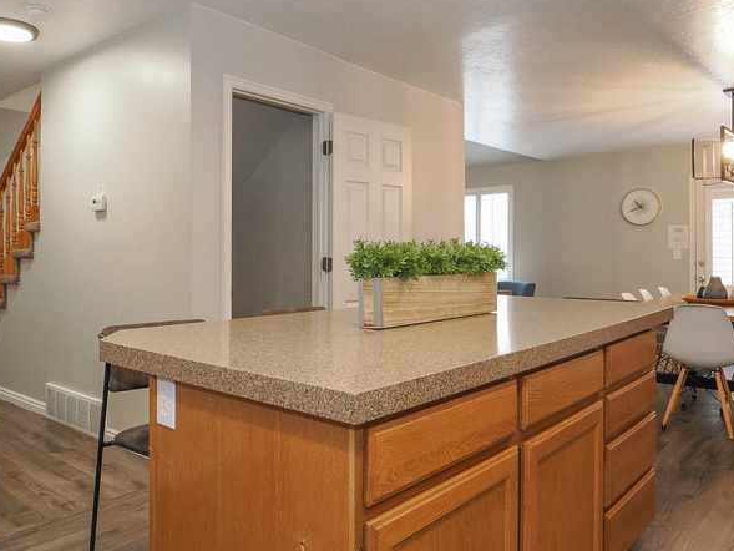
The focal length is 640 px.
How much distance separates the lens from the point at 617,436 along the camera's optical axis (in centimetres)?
214

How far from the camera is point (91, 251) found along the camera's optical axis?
3883mm

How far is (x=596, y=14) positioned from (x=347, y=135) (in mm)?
1603

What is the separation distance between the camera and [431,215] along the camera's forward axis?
515 cm

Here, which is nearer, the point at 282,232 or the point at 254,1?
the point at 254,1

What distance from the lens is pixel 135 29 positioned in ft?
11.8

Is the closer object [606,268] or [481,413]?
[481,413]

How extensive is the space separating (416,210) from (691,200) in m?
4.37

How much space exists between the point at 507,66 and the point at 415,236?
137cm

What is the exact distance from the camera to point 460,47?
403 cm

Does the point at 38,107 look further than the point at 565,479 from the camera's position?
Yes

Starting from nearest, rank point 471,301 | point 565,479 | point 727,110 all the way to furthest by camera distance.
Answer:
1. point 565,479
2. point 471,301
3. point 727,110

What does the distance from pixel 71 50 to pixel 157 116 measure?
1053mm

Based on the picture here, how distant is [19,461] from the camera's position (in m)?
3.35

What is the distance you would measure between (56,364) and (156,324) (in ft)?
8.23

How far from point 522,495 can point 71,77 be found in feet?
12.7

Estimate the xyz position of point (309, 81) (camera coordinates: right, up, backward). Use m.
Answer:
(-0.36, 1.21, -3.97)

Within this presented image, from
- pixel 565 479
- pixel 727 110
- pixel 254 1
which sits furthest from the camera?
pixel 727 110

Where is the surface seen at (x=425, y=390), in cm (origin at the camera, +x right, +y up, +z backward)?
(10, -20, -116)

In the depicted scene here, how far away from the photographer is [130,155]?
360cm

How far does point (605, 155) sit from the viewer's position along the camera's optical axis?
8314mm

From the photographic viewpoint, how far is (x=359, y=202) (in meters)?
4.25

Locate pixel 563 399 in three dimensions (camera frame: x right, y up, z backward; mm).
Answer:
(512, -321, -1719)
